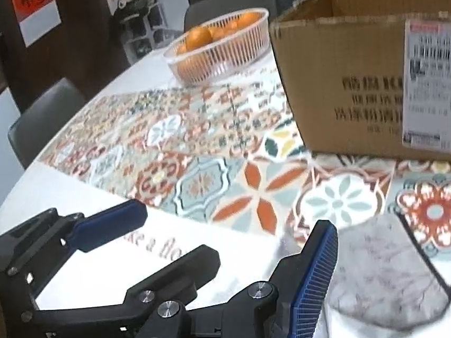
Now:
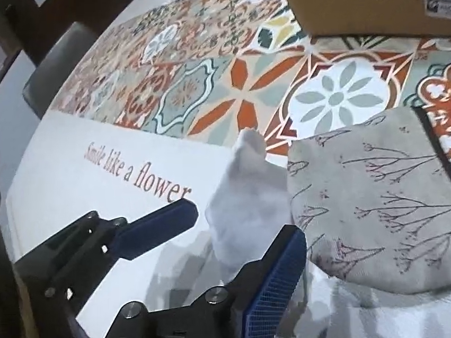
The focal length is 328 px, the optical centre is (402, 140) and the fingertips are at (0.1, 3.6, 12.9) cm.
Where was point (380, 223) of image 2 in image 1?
[380, 285]
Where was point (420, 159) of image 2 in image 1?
[402, 246]
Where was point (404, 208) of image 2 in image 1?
[394, 276]
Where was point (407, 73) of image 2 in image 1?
[388, 187]
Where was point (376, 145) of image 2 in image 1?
[373, 238]
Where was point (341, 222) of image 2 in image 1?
[356, 284]
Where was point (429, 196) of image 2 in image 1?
[409, 269]
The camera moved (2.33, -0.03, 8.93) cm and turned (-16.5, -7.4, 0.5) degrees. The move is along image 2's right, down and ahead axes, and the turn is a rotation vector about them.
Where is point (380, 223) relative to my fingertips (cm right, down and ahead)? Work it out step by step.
In image 1: (380, 285)
Lens distortion: large, but it has little effect on this depth
Without the rotation = (380, 285) rotated by (16.5, 7.4, -0.5) degrees = (424, 182)
Shift in x = 424 − 380 = 44 px
Pixels from centre = 424 − 402 = 22 px
Depth = (focal length × move right − pixels from centre × move ahead) / shift = (328 × 2.33 − 22 × 8.93) / 44 = (764.24 − 196.46) / 44 = 567.78 / 44 = 12.9 cm
Right of the camera = (x − centre x) × depth / focal length = (380 − 402) × 12.9 / 328 = -0.9 cm
Down from the camera = (y − centre y) × depth / focal length = (223 − 140) × 12.9 / 328 = 3.3 cm
From the fingertips = (right, down, depth) − fingertips = (-0.9, 3.3, 12.9) − (0.1, 3.6, 12.9) = (-1.0, -0.3, 0.0) cm
Between the fingers? yes
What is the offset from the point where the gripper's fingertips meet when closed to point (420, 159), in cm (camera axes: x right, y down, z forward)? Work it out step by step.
In image 1: (402, 246)
Lens distortion: small
Without the rotation = (402, 246) rotated by (16.5, 7.4, -0.5) degrees = (444, 148)
Shift in x = 444 − 420 = 24 px
Pixels from centre = 444 − 402 = 42 px
Depth = (focal length × move right − pixels from centre × move ahead) / shift = (328 × 2.33 − 42 × 8.93) / 24 = (764.24 − 375.06) / 24 = 389.18 / 24 = 16.2 cm
Right of the camera = (x − centre x) × depth / focal length = (420 − 402) × 16.2 / 328 = 0.9 cm
Down from the camera = (y − centre y) × depth / focal length = (159 − 140) × 16.2 / 328 = 0.9 cm
From the fingertips = (right, down, depth) − fingertips = (0.9, 0.9, 16.2) − (0.1, 3.6, 12.9) = (0.8, -2.7, 3.3) cm
Between the fingers? no
